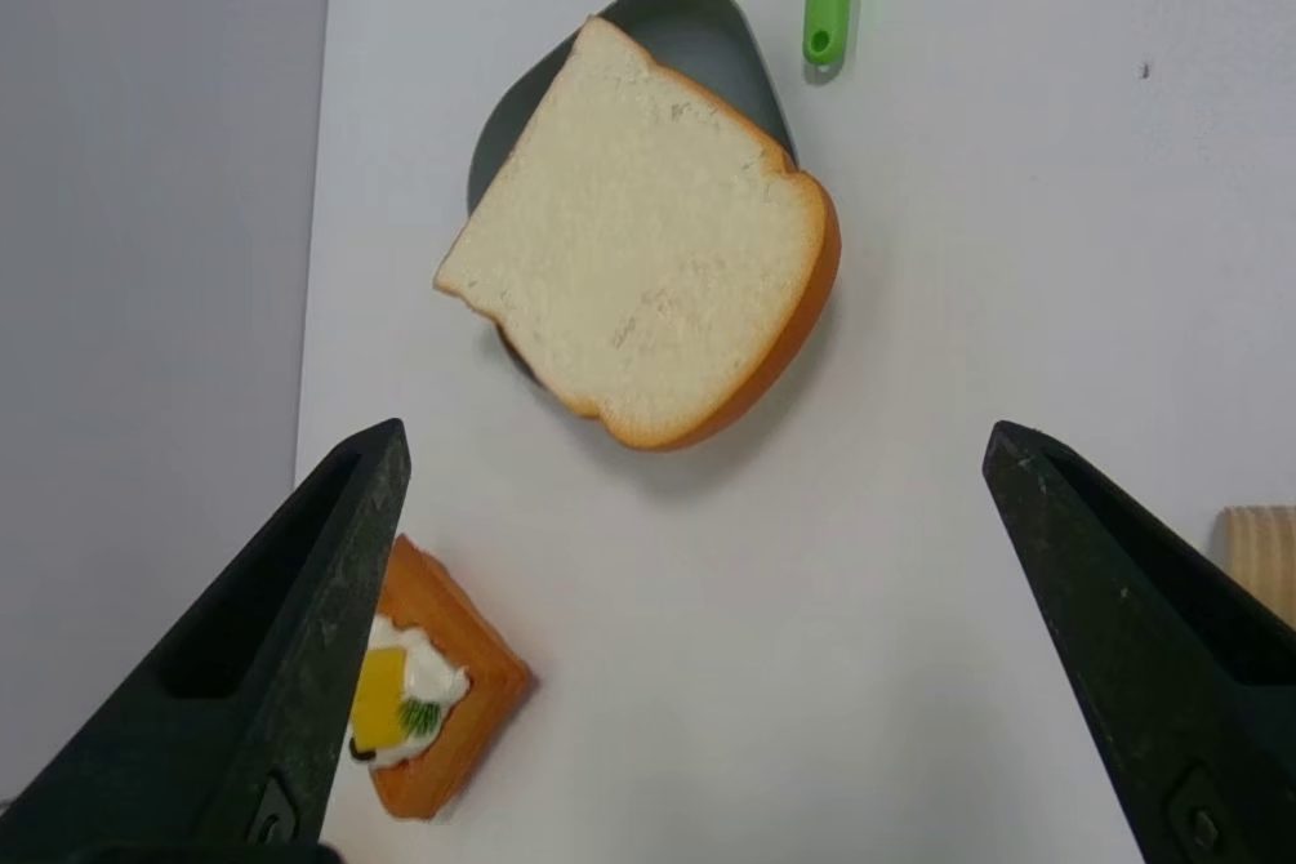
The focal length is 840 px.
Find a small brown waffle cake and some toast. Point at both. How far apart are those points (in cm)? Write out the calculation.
Small brown waffle cake: pixel (441, 685), depth ~ 31.4 cm
Toast: pixel (644, 240), depth ~ 26.2 cm
Difference across the image ~ 17.1 cm
Depth difference = 31.4 - 26.2 = 5.2 cm
Total distance = sqrt(difference across the image**2 + depth difference**2) = sqrt(17.1**2 + 5.2**2) = 17.9 cm
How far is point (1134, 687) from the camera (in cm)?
9.2
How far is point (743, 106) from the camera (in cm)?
27.3
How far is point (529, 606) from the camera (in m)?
0.344
